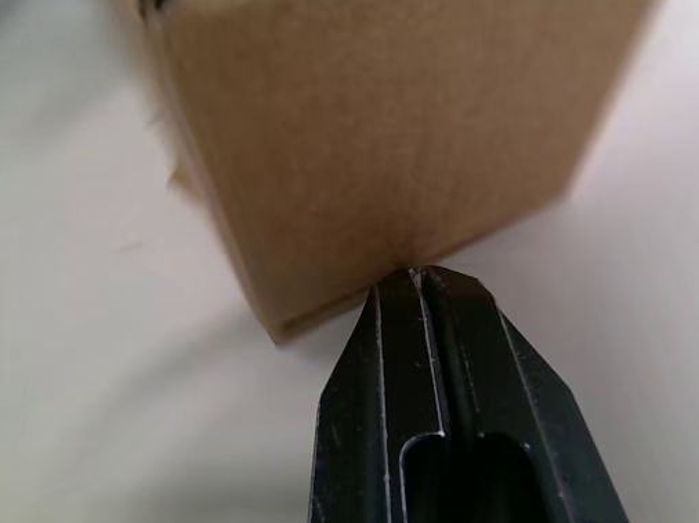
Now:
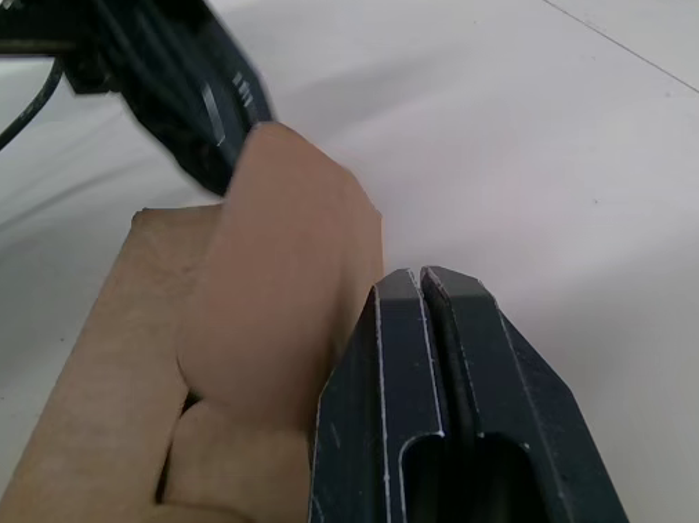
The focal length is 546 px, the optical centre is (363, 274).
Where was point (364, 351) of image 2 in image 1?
on the gripper
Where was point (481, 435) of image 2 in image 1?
on the gripper
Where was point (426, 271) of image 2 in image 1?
on the gripper
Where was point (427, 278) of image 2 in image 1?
on the gripper
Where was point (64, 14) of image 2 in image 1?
out of view
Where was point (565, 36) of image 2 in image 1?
out of view
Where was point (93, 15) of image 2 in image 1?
out of view
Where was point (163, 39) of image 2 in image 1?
out of view
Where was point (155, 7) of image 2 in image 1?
out of view
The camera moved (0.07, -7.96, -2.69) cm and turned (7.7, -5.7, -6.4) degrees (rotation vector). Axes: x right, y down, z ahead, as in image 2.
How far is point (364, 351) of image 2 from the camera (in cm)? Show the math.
Same point in image 1: it moves with the camera, so can't triangulate
Depth by eye ≈ 7.1 cm
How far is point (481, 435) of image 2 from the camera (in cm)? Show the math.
Same point in image 1: it moves with the camera, so can't triangulate
Depth by eye ≈ 5.8 cm
